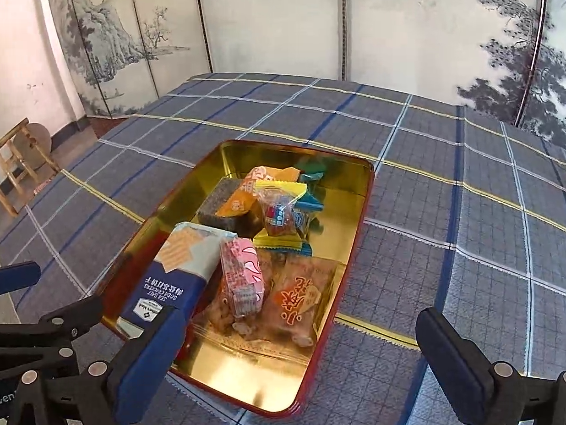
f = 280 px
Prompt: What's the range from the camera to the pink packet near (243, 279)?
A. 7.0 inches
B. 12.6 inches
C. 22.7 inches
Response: A

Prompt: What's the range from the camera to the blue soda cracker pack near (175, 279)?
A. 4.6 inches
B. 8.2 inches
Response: B

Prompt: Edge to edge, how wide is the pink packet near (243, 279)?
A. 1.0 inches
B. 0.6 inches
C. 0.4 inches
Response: A

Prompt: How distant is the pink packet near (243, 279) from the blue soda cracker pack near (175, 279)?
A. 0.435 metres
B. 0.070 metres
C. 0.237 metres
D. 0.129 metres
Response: B

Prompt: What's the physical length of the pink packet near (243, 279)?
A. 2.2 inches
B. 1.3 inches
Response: A

